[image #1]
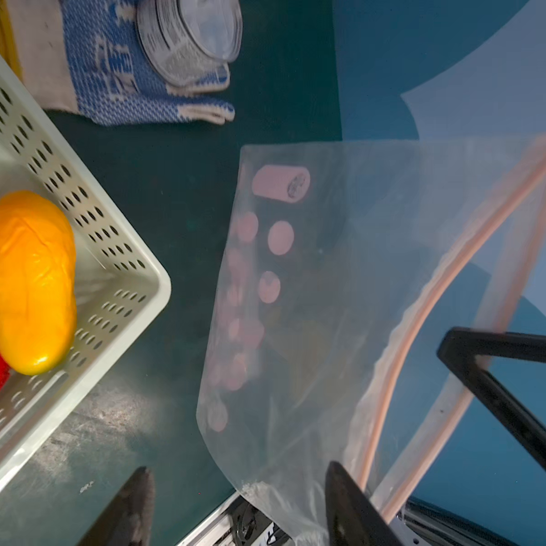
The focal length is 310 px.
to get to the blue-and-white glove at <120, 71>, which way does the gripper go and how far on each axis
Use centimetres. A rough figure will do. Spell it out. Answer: left by ten centimetres, up by thirteen centimetres, forward by twenty-five centimetres
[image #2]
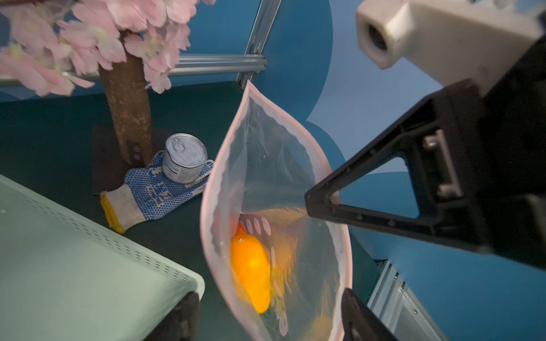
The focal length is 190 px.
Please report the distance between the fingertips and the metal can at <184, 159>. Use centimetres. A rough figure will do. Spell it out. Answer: thirty-one centimetres
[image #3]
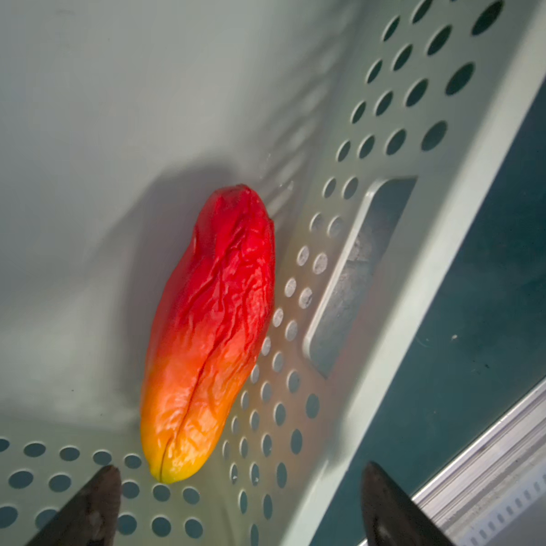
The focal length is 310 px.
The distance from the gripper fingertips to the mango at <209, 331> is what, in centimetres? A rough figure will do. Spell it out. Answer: five centimetres
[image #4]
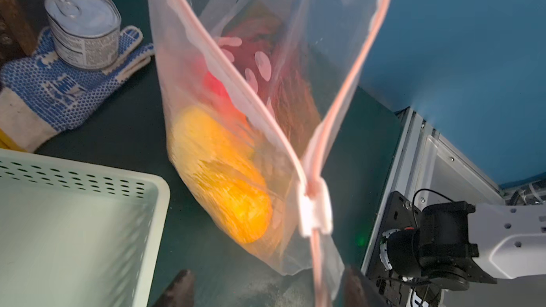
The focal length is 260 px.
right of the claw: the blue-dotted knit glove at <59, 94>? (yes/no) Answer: no
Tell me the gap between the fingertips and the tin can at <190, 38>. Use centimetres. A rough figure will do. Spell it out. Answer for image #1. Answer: twenty-eight centimetres
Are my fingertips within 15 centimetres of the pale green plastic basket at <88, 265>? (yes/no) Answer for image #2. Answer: no
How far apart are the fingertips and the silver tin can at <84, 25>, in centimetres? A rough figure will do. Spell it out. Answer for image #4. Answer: thirty-three centimetres
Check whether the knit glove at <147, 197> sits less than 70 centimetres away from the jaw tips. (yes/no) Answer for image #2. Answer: yes
